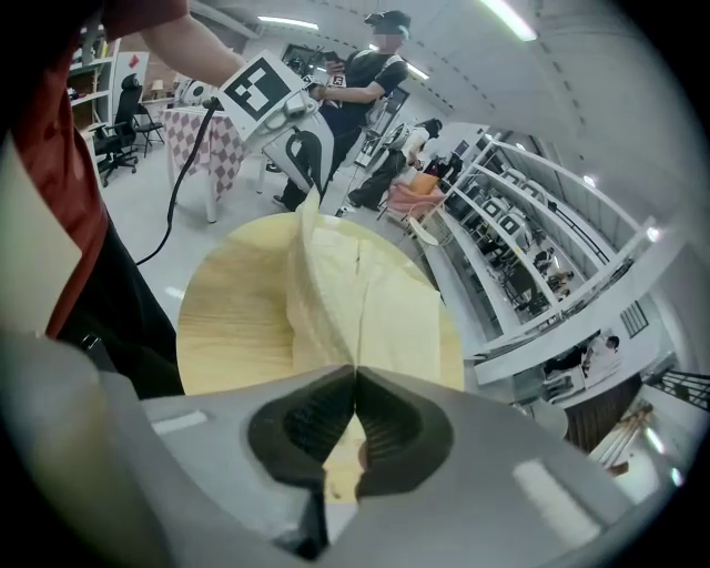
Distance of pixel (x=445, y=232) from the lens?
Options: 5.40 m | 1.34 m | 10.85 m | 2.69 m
2.69 m
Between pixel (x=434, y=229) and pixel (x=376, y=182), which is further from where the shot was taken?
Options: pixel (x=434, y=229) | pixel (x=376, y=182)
pixel (x=434, y=229)
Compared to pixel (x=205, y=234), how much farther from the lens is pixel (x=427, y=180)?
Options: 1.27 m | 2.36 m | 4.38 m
1.27 m
